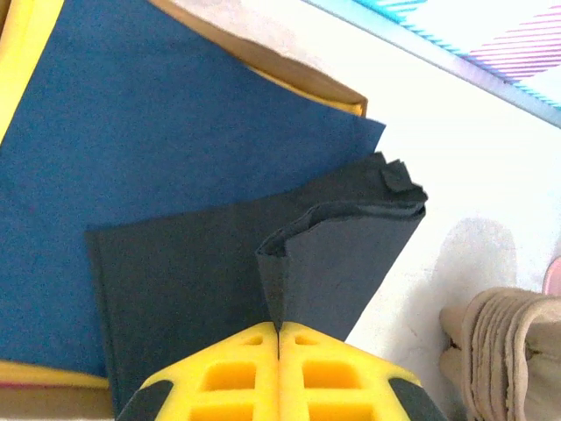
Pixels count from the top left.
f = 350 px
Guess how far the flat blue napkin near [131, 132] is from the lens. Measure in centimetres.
about 19.0cm
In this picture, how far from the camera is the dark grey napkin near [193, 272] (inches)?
about 7.7in
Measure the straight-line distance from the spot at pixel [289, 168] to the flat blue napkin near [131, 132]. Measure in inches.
about 3.8in
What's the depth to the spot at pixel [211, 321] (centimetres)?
about 19.7cm
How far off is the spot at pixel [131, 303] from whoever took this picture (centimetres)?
about 18.3cm
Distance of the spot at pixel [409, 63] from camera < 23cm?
no
